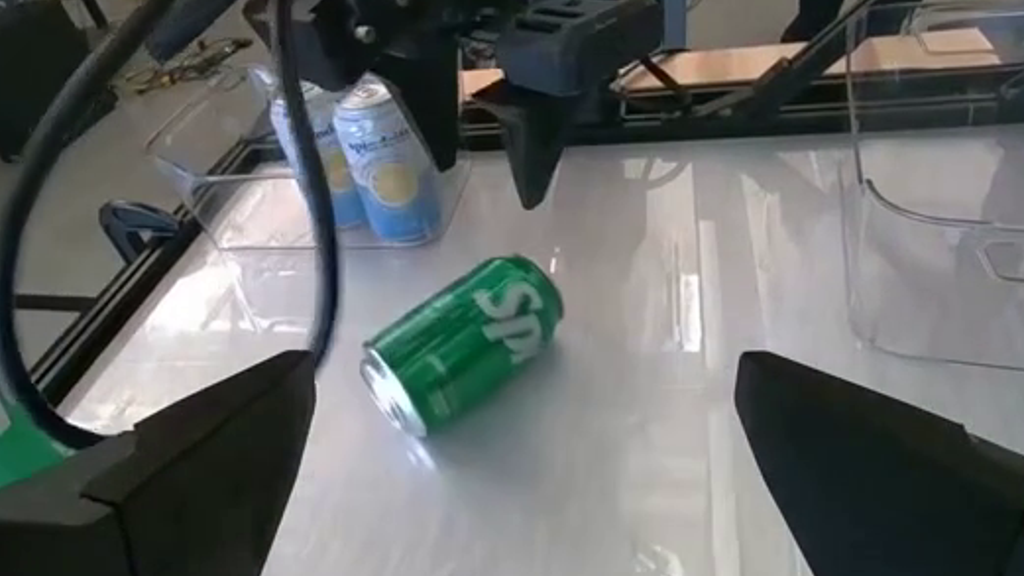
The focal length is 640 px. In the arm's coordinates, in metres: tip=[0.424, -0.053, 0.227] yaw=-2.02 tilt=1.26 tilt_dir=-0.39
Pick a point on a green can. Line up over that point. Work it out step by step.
Green can: at (443, 356)
Spot straight below the gripper: below the picture
Error right in the picture ≈ -0.061 m
Error up in the picture ≈ 0.170 m
Picture right, in the arm's axes = (cos(yaw), sin(yaw)) = (cos(-2.02), sin(-2.02)) = (-0.434, -0.901)
Picture up, in the arm's axes = (-sin(yaw), cos(yaw)) = (0.901, -0.434)
Move = error right × picture right + error up × picture up = -0.061 × (-0.434, -0.901) + 0.170 × (0.901, -0.434) = (0.180, -0.019) m
Target = tip + move = (0.424, -0.053) + (0.180, -0.019) = (0.604, -0.072) m
Distance to move = √(0.180² + (-0.019)²) = 0.181 m
Lined up before the move (within 0.02 m)? 0.181 ≥ 0.02, so no
